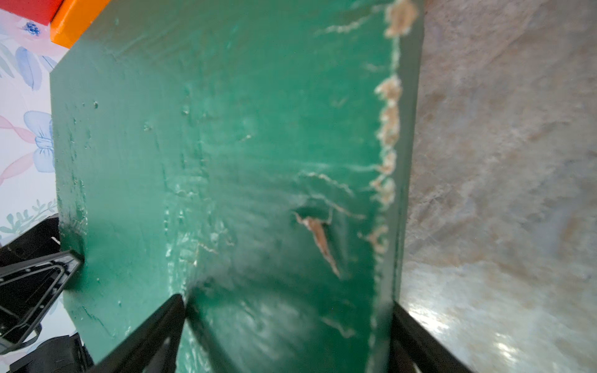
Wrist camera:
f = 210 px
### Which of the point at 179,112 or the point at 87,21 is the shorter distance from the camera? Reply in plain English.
Of the point at 179,112 and the point at 87,21, nearest the camera position is the point at 179,112.

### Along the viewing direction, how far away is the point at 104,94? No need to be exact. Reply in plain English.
Seen from the camera, the point at 104,94 lies at a depth of 136 mm.

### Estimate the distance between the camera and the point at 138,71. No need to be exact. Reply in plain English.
In camera coordinates, the point at 138,71 has a depth of 107 mm.

